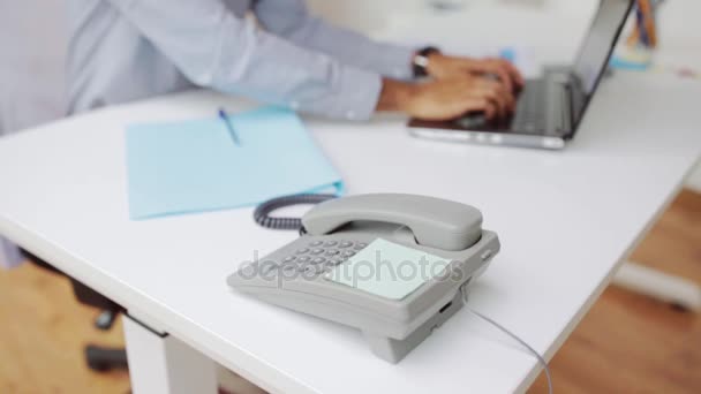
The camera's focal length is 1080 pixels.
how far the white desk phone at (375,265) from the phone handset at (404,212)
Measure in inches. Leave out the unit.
2.7
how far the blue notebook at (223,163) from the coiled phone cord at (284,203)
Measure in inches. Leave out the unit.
5.4
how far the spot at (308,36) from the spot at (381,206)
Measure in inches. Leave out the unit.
30.7
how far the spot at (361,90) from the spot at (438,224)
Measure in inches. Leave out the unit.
20.2
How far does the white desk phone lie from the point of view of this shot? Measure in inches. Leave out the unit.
38.9
